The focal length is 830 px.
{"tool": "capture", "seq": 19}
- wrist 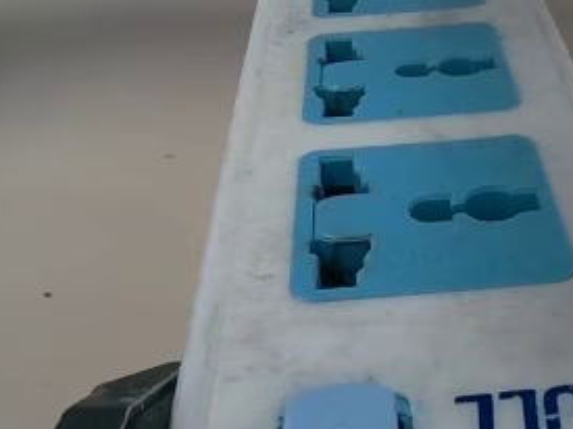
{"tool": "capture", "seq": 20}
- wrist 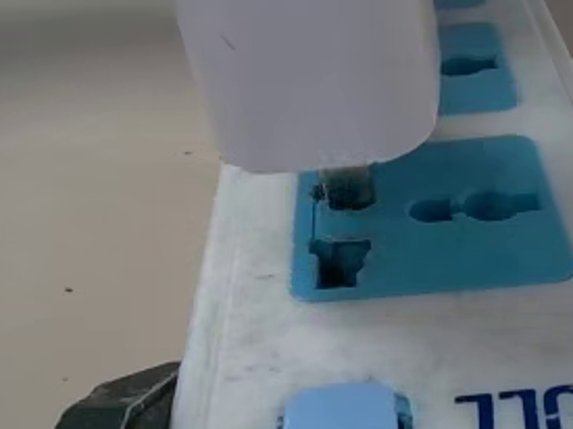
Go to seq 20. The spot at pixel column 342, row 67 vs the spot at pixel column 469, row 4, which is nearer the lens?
The spot at pixel column 342, row 67
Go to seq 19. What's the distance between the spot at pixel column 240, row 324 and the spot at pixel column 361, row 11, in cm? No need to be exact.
About 8 centimetres
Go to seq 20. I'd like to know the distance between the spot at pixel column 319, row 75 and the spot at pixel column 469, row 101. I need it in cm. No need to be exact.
About 5 centimetres
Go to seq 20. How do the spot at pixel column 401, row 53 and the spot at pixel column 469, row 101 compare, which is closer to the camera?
The spot at pixel column 401, row 53
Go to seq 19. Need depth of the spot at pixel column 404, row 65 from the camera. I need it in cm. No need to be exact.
About 13 centimetres
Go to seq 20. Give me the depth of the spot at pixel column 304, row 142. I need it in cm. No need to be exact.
About 8 centimetres
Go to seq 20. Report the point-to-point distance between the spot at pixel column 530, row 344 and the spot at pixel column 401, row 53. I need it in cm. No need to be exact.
About 3 centimetres
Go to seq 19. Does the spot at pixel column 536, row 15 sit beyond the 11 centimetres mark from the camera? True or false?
True
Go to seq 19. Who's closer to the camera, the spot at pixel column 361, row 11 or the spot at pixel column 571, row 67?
The spot at pixel column 571, row 67
